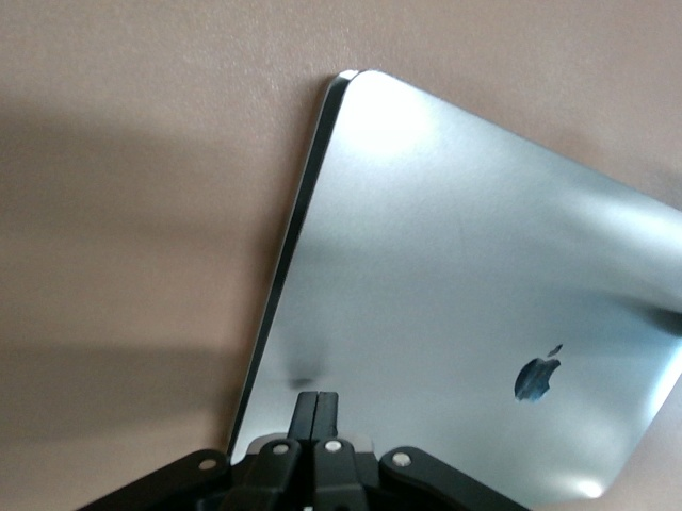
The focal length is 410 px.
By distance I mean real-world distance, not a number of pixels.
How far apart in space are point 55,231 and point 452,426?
0.197 m

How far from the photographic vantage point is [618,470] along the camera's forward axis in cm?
30.6

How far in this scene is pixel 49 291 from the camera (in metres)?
0.132

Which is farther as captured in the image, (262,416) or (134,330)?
(262,416)

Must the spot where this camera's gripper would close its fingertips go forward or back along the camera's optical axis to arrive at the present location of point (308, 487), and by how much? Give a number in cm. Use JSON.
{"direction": "back", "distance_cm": 4.1}

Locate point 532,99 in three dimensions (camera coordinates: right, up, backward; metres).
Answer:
(0.083, 0.071, -0.180)

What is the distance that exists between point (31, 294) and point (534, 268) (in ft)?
0.679

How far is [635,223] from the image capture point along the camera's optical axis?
0.218m

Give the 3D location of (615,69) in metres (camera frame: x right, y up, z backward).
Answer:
(0.128, 0.090, -0.193)

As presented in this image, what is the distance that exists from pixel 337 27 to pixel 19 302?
137 millimetres

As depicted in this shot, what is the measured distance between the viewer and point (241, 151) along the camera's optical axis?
141mm

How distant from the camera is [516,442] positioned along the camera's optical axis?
0.243 meters

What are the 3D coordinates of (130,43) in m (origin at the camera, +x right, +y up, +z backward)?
(-0.062, 0.063, -0.119)

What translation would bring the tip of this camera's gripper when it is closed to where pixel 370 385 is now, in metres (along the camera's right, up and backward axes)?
(0.022, 0.005, -0.023)

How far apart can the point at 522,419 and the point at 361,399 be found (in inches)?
4.40

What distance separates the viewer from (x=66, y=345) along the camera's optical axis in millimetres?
139

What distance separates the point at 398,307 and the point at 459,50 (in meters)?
0.106

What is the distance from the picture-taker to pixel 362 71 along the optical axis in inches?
5.60

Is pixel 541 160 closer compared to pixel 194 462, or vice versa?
pixel 194 462

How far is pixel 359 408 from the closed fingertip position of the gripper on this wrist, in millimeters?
31

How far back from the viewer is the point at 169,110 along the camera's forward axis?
0.129 m

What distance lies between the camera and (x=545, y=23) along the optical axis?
17.1 cm

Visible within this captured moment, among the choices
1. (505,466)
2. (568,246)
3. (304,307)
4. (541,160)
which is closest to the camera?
(304,307)

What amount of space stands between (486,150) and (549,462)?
213mm

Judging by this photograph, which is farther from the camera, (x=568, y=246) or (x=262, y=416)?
(x=568, y=246)

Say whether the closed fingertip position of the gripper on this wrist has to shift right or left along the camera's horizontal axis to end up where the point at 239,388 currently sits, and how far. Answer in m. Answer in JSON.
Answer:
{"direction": "left", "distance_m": 0.033}

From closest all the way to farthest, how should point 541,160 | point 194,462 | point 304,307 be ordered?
1. point 194,462
2. point 304,307
3. point 541,160
